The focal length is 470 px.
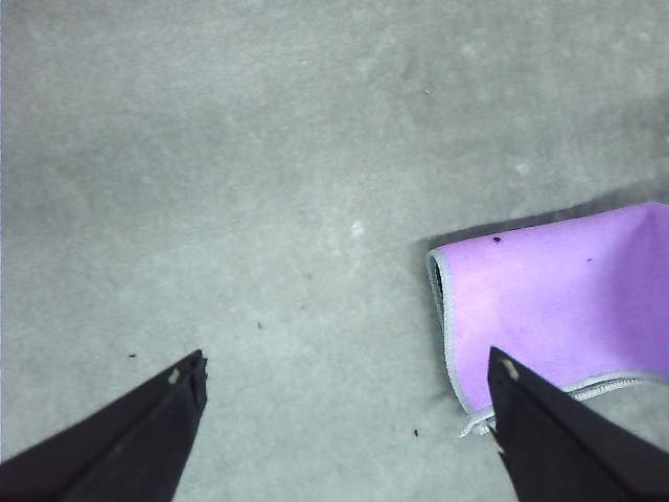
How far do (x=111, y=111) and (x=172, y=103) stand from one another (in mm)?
35

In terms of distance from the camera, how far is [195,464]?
0.285 metres

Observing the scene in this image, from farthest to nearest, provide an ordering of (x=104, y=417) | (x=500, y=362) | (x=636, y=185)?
1. (x=636, y=185)
2. (x=500, y=362)
3. (x=104, y=417)

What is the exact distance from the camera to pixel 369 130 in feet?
1.030

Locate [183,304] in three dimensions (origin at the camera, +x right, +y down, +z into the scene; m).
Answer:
(-0.099, 0.033, 0.286)

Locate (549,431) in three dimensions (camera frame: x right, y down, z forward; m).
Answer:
(0.039, 0.035, 0.092)

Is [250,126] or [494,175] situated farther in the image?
[494,175]

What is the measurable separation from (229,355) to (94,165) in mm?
136

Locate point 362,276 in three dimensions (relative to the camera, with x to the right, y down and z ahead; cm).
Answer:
(0.9, 1.7, 31.0)

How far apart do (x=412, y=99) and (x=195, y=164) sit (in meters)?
0.148

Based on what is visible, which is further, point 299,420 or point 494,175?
point 494,175

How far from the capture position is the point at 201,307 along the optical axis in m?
0.288

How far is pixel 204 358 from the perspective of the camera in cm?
11.8

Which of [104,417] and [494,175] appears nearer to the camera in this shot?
[104,417]

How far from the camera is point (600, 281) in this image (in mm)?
331

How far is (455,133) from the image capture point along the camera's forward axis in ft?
1.072

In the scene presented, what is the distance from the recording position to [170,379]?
0.106m

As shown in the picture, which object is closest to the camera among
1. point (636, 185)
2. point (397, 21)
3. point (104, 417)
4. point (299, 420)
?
point (104, 417)

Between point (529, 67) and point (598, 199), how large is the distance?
108 mm

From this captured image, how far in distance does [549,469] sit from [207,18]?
0.301 meters

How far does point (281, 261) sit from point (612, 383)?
0.821ft

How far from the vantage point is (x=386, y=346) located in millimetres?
313

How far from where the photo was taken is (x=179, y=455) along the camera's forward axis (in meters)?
0.106
